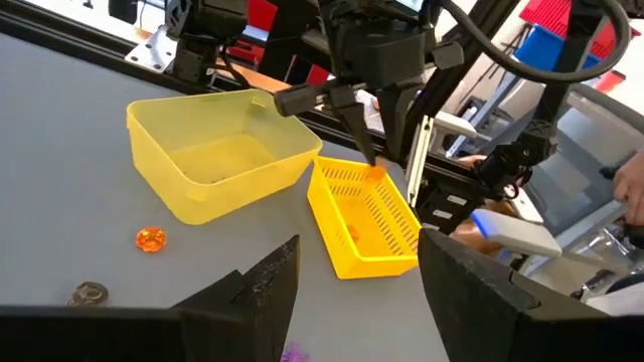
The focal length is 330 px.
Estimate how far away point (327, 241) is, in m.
0.36
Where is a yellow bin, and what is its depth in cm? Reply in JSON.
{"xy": [222, 152], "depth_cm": 41.3}
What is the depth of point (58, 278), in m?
0.24
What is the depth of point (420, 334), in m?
0.34
